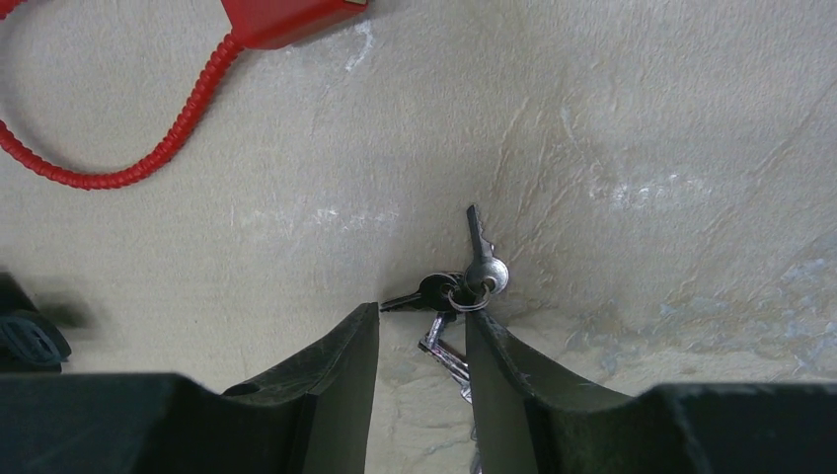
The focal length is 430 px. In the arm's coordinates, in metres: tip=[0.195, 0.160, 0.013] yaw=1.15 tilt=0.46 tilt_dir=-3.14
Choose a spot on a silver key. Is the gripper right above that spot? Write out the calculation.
Silver key: pixel (487, 272)
Spot straight below the gripper: (423, 311)
Error right in the picture ~ 0.021 m
Error up in the picture ~ 0.018 m
Picture right, in the arm's axes = (cos(yaw), sin(yaw)) = (cos(1.15), sin(1.15)) = (0.408, 0.913)
Picture up, in the arm's axes = (-sin(yaw), cos(yaw)) = (-0.913, 0.408)
Move = error right * picture right + error up * picture up = 0.021 * (0.408, 0.913) + 0.018 * (-0.913, 0.408) = (-0.008, 0.027) m
New position = tip + move = (0.195, 0.160) + (-0.008, 0.027) = (0.187, 0.187) m
Length of the move = sqrt((-0.008)**2 + 0.027**2) = 0.028 m
Lined up (within 0.02 m)? 0.028 >= 0.02, so no
